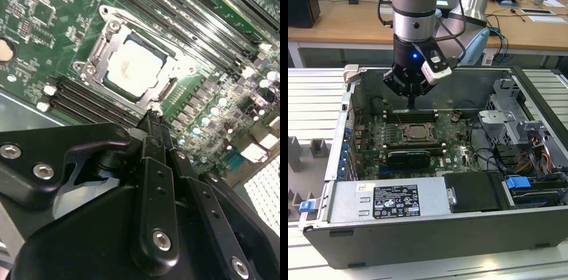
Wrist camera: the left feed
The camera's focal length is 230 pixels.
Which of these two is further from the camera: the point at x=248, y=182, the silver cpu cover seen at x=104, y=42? The point at x=248, y=182
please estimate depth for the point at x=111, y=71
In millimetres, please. 217 millimetres
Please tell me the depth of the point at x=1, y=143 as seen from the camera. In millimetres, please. 71 millimetres
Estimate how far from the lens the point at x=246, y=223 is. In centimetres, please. 9.6 centimetres
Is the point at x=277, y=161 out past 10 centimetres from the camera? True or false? True
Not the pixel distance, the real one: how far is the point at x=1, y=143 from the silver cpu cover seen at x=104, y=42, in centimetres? 16.1 centimetres
